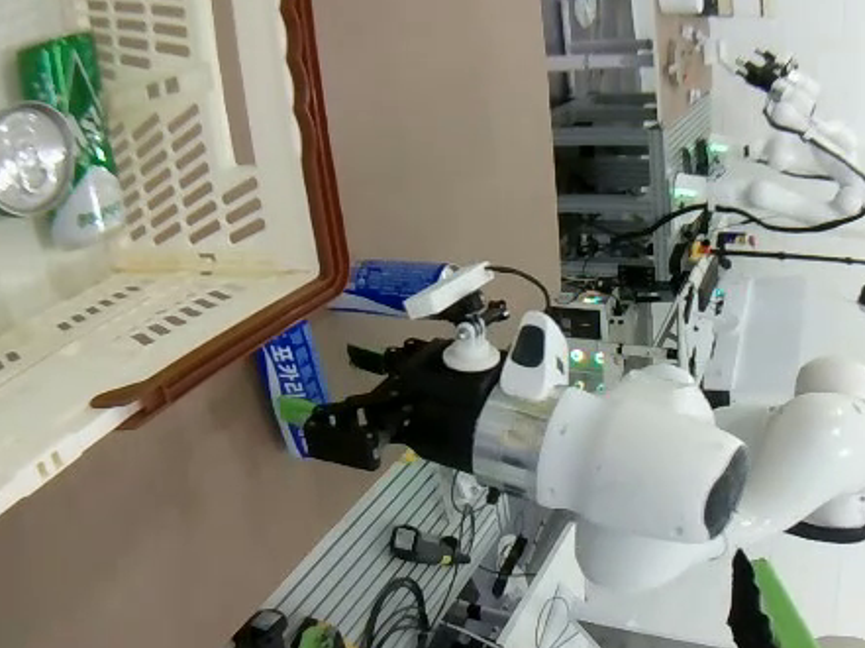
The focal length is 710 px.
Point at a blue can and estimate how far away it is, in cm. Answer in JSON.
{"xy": [379, 285], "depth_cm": 62.7}
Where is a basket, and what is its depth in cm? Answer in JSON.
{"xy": [22, 348], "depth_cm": 33.8}
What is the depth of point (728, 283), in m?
3.10
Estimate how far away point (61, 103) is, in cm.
32.9
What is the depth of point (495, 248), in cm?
97.4
